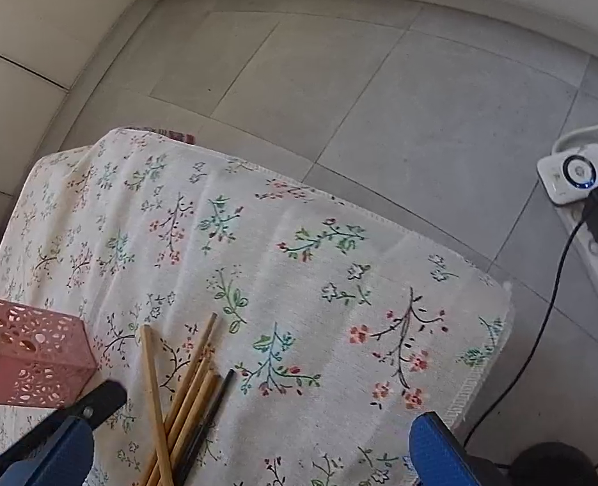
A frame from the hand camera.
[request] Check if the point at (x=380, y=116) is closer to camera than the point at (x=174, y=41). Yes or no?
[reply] Yes.
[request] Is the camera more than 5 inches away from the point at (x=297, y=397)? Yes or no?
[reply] Yes.
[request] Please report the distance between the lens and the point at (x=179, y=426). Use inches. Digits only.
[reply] 9.5
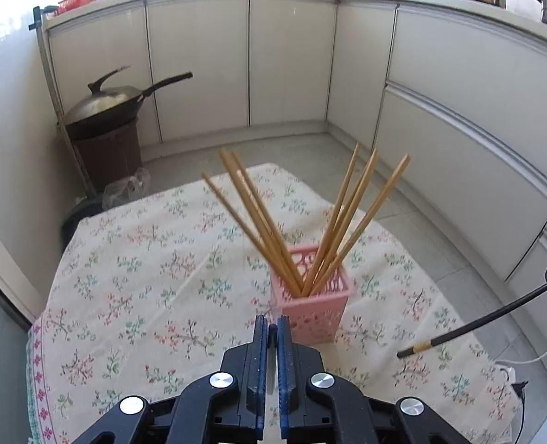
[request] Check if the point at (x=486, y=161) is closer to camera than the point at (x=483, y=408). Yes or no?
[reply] No.
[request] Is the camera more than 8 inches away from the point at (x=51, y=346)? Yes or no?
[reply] Yes.
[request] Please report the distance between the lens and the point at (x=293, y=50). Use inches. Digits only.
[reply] 43.7
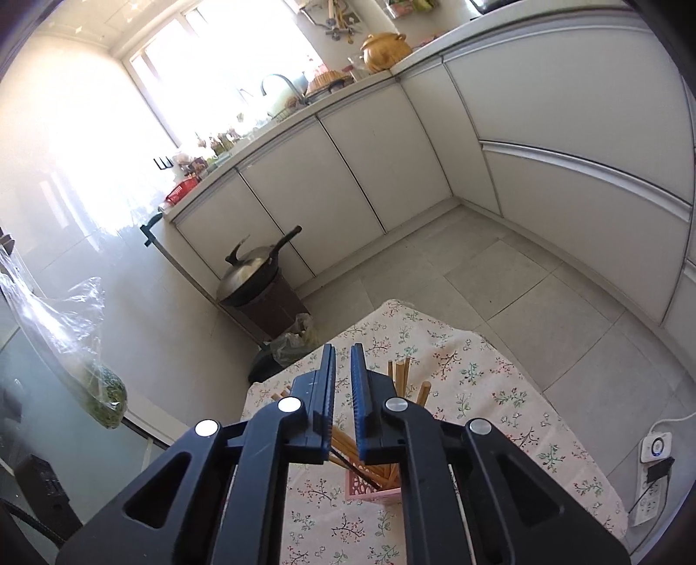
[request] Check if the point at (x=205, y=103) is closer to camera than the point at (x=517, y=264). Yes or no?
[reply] No.
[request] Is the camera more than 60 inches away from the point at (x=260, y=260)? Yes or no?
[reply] No.
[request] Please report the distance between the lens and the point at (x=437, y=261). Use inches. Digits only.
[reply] 42.0
